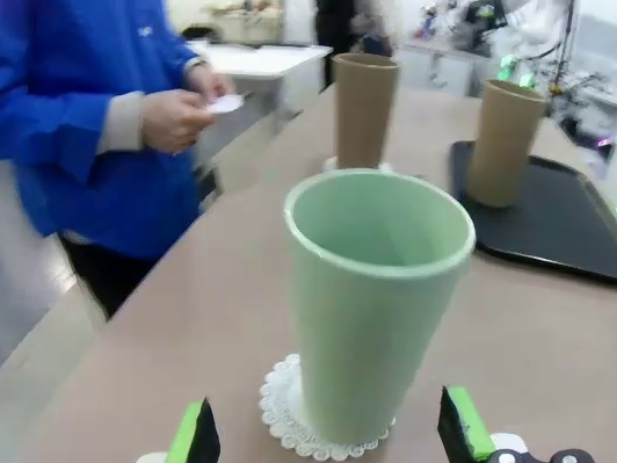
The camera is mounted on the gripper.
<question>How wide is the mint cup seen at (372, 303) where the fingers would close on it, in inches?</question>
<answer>3.0 inches</answer>
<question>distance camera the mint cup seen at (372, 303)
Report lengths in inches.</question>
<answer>6.7 inches</answer>
